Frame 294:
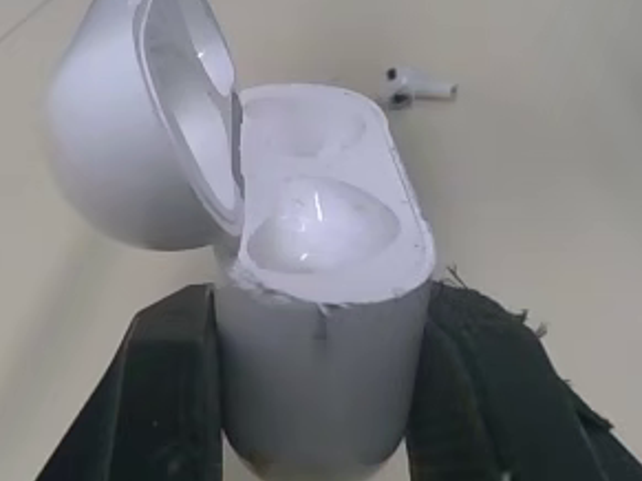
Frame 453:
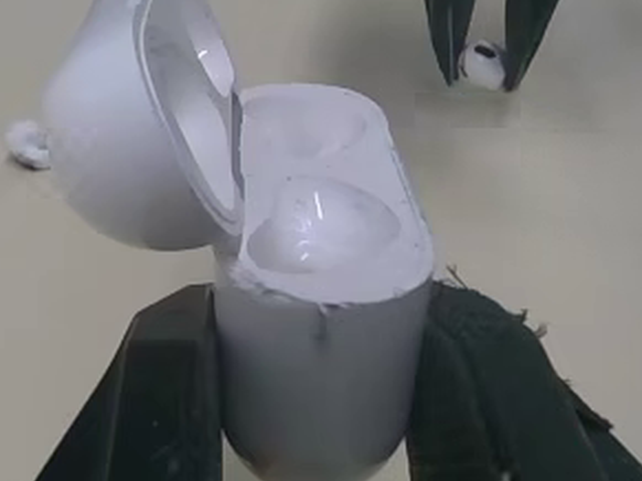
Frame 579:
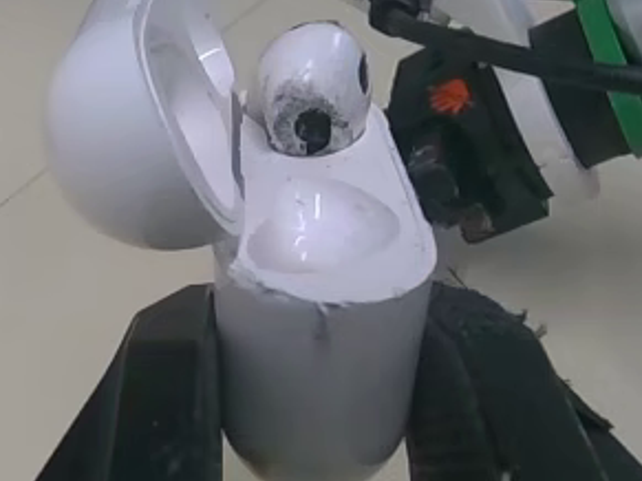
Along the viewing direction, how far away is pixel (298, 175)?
Its depth is about 8.4 cm.
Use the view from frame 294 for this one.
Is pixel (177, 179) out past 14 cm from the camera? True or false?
False
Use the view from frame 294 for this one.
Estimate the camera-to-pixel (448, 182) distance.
29.2 cm or so.
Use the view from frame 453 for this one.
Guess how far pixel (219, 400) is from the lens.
Its depth is about 8.3 cm.
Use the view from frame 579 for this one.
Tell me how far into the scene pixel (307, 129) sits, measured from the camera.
Estimated at 8.8 cm.
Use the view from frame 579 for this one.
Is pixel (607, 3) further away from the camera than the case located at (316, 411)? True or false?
True
